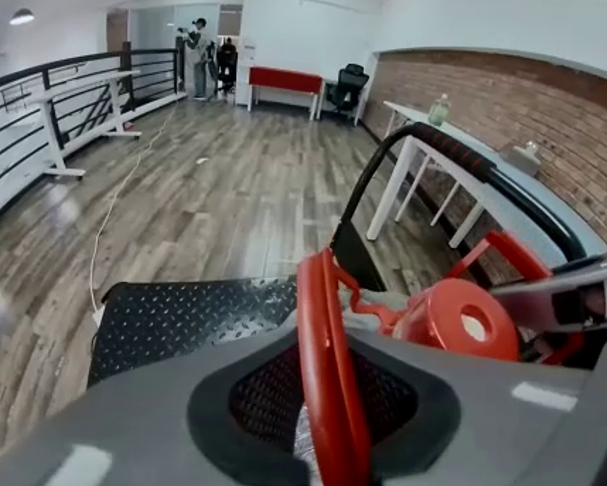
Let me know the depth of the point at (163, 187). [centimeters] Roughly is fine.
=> 138
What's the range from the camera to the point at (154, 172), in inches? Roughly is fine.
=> 59
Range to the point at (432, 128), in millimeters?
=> 329
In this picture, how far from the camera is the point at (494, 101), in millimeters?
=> 959
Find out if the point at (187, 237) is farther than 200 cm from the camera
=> No.
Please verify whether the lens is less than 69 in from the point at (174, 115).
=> No.
